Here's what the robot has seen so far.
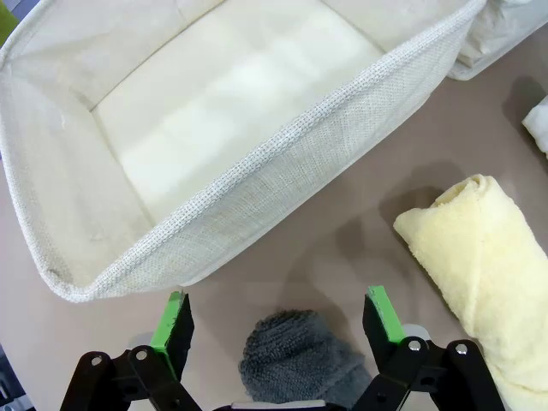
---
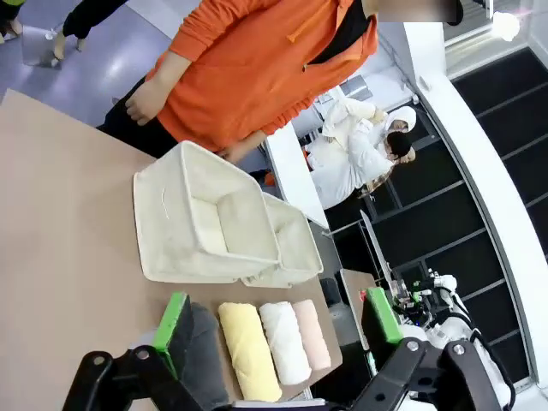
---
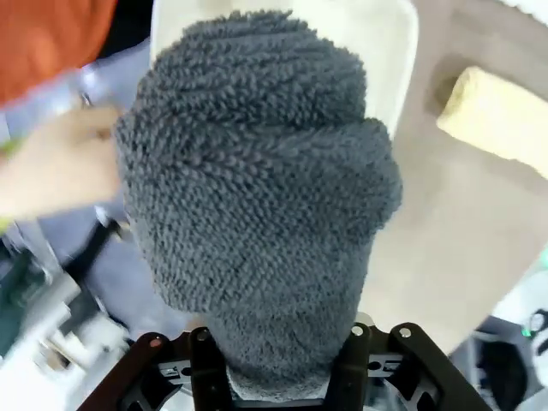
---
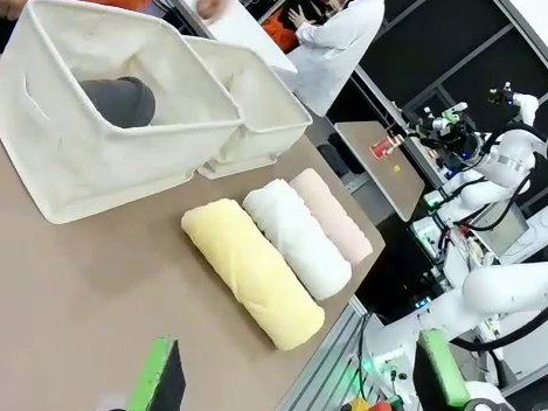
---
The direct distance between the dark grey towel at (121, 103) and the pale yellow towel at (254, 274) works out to 0.277 m.
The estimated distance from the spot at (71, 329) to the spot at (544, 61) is 4.535 m.
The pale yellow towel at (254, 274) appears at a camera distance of 0.524 m.
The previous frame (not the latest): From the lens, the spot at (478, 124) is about 0.248 m away.
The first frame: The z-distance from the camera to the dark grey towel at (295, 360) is 0.166 m.
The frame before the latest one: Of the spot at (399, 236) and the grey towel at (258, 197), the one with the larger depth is the spot at (399, 236).
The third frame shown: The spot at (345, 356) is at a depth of 0.093 m.
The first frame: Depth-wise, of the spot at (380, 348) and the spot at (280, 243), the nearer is the spot at (380, 348).
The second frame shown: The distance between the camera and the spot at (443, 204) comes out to 4.077 m.
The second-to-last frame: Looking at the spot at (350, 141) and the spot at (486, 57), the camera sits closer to the spot at (350, 141).
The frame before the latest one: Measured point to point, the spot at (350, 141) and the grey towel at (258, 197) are 0.023 m apart.
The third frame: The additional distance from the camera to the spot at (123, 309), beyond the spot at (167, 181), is 2.755 m.
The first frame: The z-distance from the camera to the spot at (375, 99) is 0.129 m.
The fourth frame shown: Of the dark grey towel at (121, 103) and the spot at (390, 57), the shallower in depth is the dark grey towel at (121, 103).
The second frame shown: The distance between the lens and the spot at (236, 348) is 0.569 m.
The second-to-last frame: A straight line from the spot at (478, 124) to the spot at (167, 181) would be 0.300 m long.
